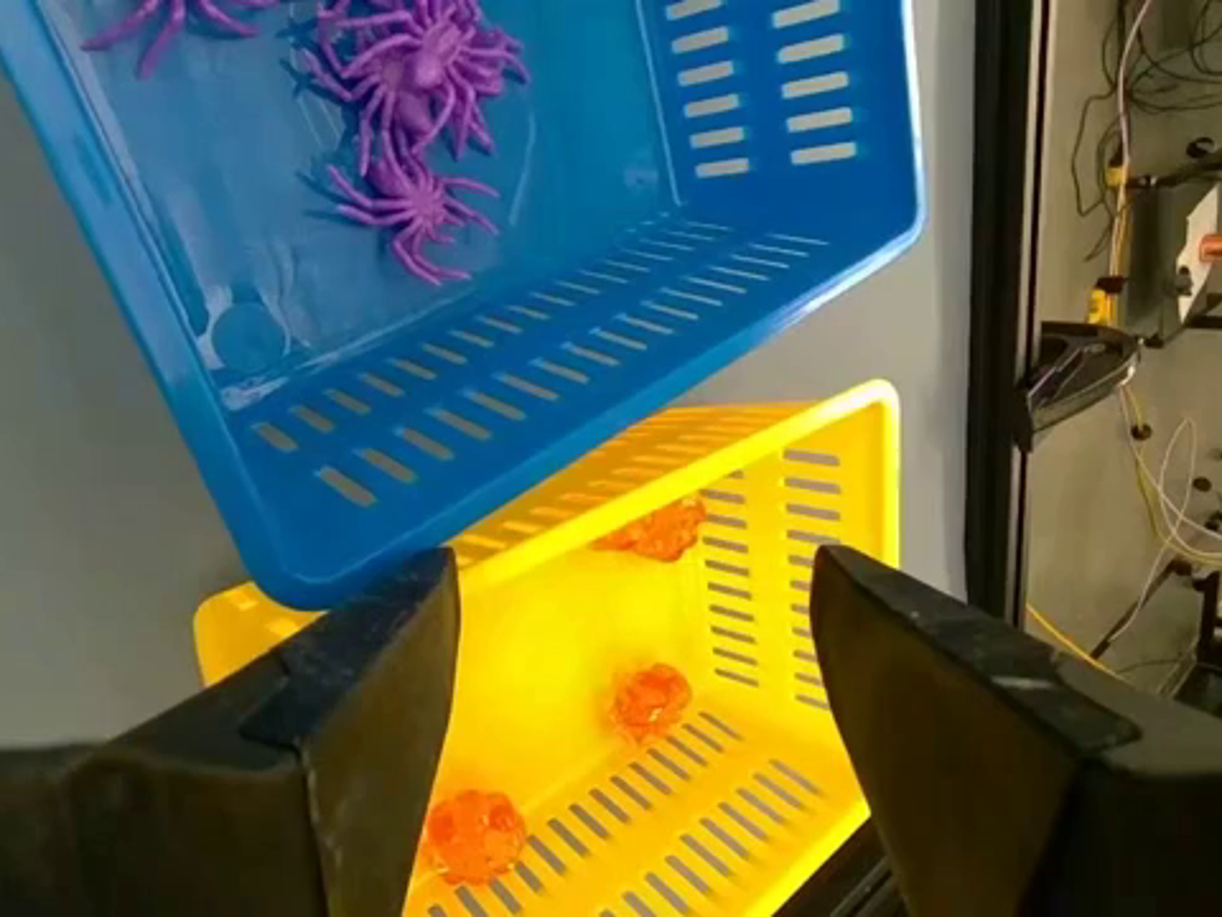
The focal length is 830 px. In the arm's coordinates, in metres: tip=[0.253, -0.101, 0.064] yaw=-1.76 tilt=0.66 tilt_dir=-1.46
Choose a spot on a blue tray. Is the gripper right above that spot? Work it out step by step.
Blue tray: at (512, 332)
Spot straight below the gripper: (551, 560)
Error right in the picture: about 0.017 m, ignoring height (the point only appears left of the landing spot because of the viewpoint)
Error up in the picture: about 0.032 m
Picture right, in the arm's axes = (cos(yaw), sin(yaw)) = (cos(-1.76), sin(-1.76)) = (-0.188, -0.982)
Picture up, in the arm's axes = (-sin(yaw), cos(yaw)) = (0.982, -0.188)
Move = error right * picture right + error up * picture up = 0.017 * (-0.188, -0.982) + 0.032 * (0.982, -0.188) = (0.028, -0.023) m
New position = tip + move = (0.253, -0.101) + (0.028, -0.023) = (0.281, -0.124) m
Length of the move = sqrt(0.028^2 + (-0.023)^2) = 0.036 m
Lined up (within 0.02 m)? 0.036 >= 0.02, so no
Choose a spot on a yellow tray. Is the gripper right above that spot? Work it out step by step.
Yellow tray: at (742, 551)
Spot straight below the gripper: (551, 560)
Error right in the picture: about 0.093 m
Error up in the picture: about -0.026 m
Picture right, in the arm's axes = (cos(yaw), sin(yaw)) = (cos(-1.76), sin(-1.76)) = (-0.188, -0.982)
Picture up, in the arm's axes = (-sin(yaw), cos(yaw)) = (0.982, -0.188)
Move = error right * picture right + error up * picture up = 0.093 * (-0.188, -0.982) + (-0.026) * (0.982, -0.188) = (-0.043, -0.086) m
New position = tip + move = (0.253, -0.101) + (-0.043, -0.086) = (0.210, -0.187) m
Length of the move = sqrt((-0.043)^2 + (-0.086)^2) = 0.096 m
Lined up (within 0.02 m)? 0.096 >= 0.02, so no
